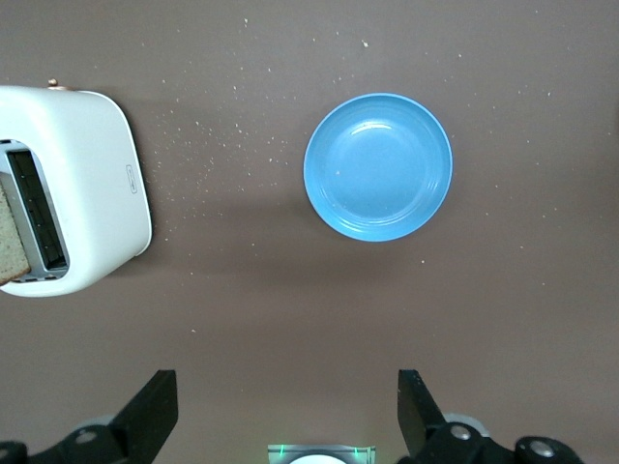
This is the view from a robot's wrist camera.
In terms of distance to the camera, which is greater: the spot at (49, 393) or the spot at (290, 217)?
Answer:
the spot at (49, 393)
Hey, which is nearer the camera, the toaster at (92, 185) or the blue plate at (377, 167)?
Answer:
the toaster
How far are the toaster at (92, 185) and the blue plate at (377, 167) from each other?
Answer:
35.0 cm
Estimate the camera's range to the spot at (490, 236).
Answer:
54.9 cm
